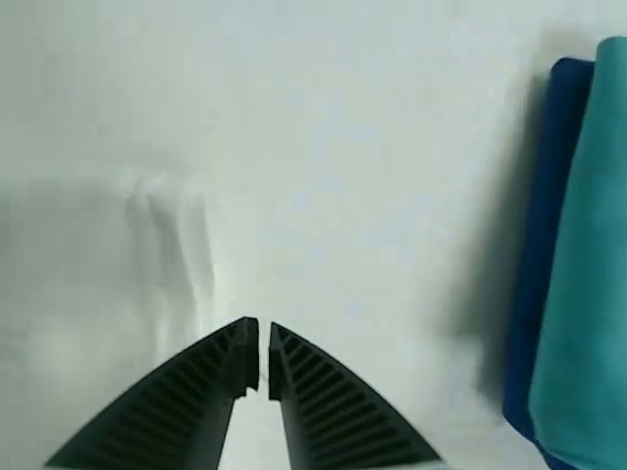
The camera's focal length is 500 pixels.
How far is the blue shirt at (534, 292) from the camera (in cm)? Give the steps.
Real size ~ 12.7 cm
Edges: (513, 426), (572, 59)
Size in the image = sqrt((572 - 513)**2 + (426 - 59)**2) = 372 px
Distance = focal length * real size / size in the image = 500 * 12.7 / 372 = 17.1 cm
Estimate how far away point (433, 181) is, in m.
0.18
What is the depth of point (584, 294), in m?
0.14
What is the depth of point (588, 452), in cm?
13.9
